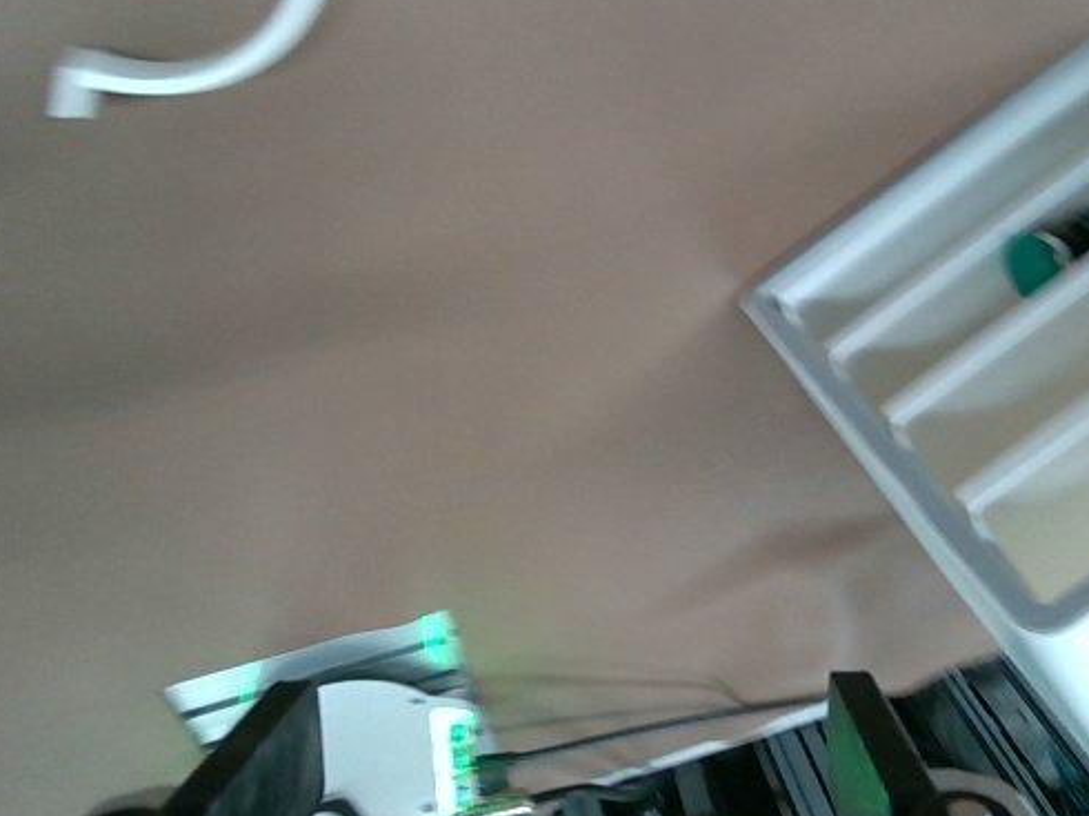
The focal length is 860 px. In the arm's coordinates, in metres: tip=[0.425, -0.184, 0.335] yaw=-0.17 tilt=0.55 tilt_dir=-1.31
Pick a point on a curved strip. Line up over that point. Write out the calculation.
Curved strip: at (85, 72)
Going straight down, the gripper lands at: (445, 140)
Error right in the image ≈ -0.148 m
Error up in the image ≈ 0.051 m
Image right, in the arm's axes = (cos(yaw), sin(yaw)) = (cos(-0.17), sin(-0.17)) = (0.986, -0.169)
Image up, in the arm's axes = (-sin(yaw), cos(yaw)) = (0.169, 0.986)
Move = error right * image right + error up * image up = -0.148 * (0.986, -0.169) + 0.051 * (0.169, 0.986) = (-0.137, 0.075) m
New position = tip + move = (0.425, -0.184) + (-0.137, 0.075) = (0.288, -0.109) m
Length of the move = sqrt((-0.137)^2 + 0.075^2) = 0.156 m
Lined up before the move (within 0.02 m)? 0.156 >= 0.02, so no
